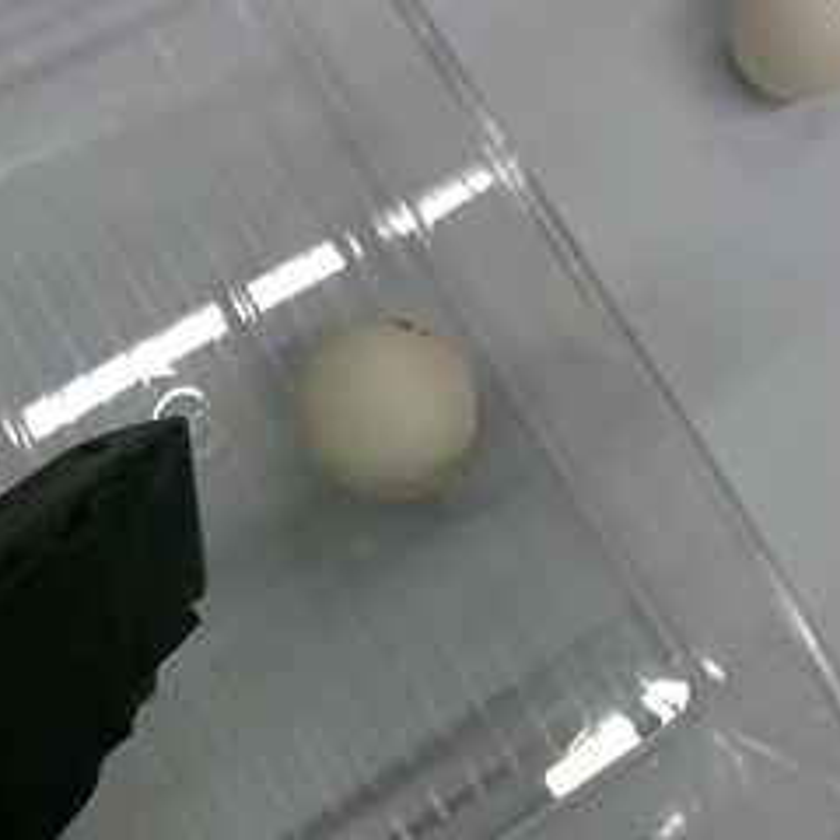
Across the image, toward the tray located at (26,211), which way does the white ball located at (386,407) need to go? Left or right?
left

For moving the tray located at (26,211) to the white ball located at (386,407), state the direction in the image: up or down.
down

Does the white ball located at (386,407) span less than 20 millimeters in width? Reply YES or NO.
NO

